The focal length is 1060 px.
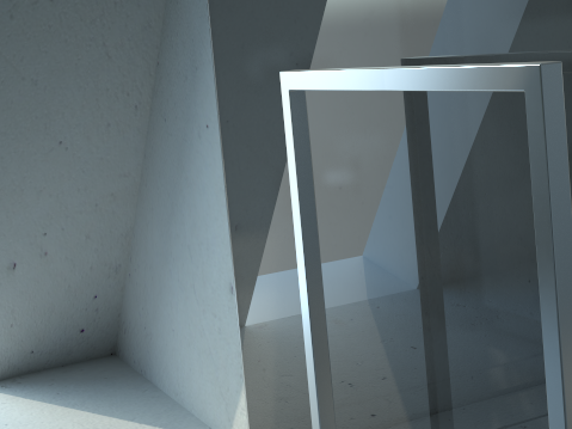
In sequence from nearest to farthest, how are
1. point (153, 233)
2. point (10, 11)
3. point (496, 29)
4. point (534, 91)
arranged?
point (534, 91), point (496, 29), point (10, 11), point (153, 233)

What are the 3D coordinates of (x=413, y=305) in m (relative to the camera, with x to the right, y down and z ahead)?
(0.20, 0.14, 1.66)

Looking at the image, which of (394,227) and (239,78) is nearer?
(394,227)

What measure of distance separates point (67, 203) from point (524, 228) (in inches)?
64.5

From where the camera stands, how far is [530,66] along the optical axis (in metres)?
1.12

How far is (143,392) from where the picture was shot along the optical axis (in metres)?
2.91

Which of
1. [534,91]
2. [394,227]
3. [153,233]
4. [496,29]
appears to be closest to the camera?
[534,91]

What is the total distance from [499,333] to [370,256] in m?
0.34

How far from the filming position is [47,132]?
257cm

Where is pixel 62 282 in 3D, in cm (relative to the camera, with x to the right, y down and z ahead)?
(-62, 19, 297)

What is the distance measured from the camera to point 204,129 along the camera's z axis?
92.2 inches

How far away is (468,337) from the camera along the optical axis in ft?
5.06

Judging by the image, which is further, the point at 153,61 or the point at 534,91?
the point at 153,61

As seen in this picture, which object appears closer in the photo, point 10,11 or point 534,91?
point 534,91

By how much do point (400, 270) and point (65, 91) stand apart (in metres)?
1.15

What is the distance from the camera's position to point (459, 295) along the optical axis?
1.55m

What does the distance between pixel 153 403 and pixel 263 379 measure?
65 cm

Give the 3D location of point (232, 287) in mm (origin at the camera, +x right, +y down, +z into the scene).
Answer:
(-118, 158, 2336)

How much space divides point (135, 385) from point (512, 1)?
1936 mm

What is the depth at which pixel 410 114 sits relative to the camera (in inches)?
62.4

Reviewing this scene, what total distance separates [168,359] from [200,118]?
0.76 m

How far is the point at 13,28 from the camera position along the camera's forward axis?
7.62 feet

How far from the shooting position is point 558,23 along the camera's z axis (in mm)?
1260
